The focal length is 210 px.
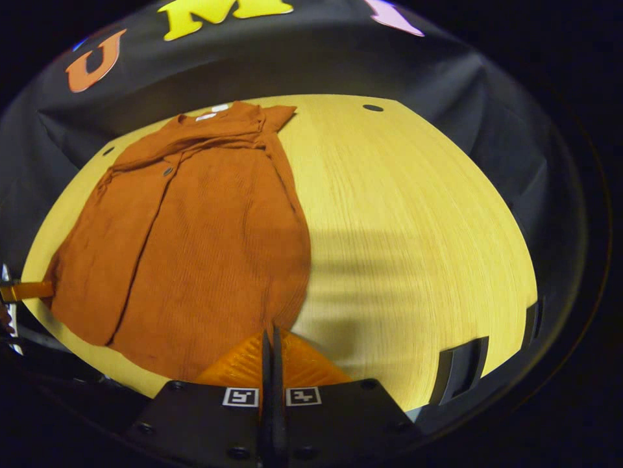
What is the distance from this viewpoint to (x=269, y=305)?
16.7cm

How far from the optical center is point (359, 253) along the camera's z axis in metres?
0.201

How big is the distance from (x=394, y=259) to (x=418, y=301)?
0.175 feet

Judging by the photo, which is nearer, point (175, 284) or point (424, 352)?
point (424, 352)

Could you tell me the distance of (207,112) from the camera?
42.5cm

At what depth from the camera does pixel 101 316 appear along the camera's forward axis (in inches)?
4.98

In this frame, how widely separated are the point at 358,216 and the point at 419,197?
100mm

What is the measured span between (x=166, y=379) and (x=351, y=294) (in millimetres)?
194

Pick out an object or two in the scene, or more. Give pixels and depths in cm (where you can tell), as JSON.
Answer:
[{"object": "table", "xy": [413, 227], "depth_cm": 21.9}, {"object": "garment", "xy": [199, 247], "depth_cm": 19.8}, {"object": "black bracket", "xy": [462, 370]}]

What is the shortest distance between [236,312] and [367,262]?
13.1 cm

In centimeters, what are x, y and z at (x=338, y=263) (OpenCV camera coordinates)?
(2.6, 3.1, 19.5)

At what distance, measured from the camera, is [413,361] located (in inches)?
5.37

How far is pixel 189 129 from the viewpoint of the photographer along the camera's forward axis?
34.3 cm

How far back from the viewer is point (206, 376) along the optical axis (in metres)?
0.070

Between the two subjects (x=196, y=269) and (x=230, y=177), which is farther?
(x=230, y=177)

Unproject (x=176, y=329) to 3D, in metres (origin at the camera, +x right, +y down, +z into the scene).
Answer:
(-0.118, 0.100, 0.141)

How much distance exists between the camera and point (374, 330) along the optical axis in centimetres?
15.7
